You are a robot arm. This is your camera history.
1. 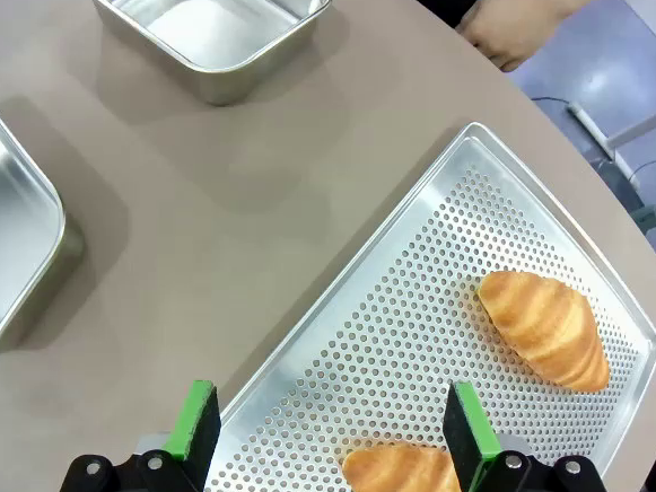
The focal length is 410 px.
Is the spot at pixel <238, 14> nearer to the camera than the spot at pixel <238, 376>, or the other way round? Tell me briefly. The spot at pixel <238, 376>, it seems.
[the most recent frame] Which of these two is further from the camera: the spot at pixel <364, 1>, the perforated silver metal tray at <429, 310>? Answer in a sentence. The spot at pixel <364, 1> lies farther out.
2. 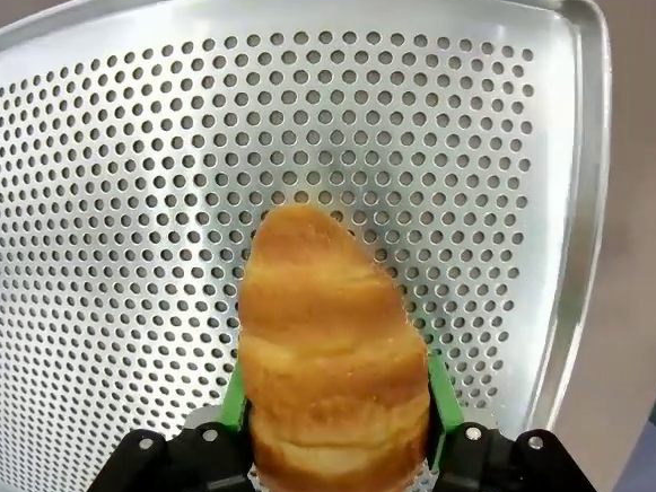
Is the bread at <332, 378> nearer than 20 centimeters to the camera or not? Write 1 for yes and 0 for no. 1
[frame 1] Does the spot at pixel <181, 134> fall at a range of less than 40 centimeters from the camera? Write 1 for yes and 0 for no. 1
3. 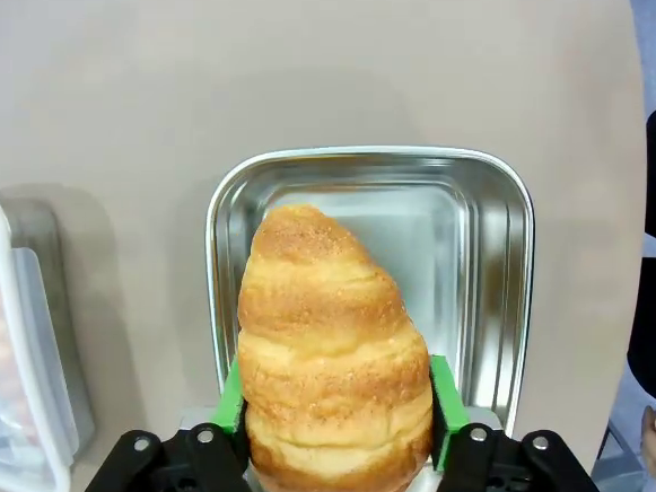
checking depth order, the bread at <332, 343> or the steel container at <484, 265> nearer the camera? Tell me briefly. Going with the bread.
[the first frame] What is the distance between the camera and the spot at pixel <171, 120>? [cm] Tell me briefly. Depth: 27.1 centimeters.
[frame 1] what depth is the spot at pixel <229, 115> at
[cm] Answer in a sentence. I'd say 27.9 centimeters.
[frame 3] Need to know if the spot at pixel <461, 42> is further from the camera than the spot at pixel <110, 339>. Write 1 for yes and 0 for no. 0
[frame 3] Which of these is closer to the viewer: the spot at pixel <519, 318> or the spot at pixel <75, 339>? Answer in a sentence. The nearer one is the spot at pixel <519, 318>.
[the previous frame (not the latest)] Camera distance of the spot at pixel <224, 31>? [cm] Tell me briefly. Close to 12.7 centimeters.
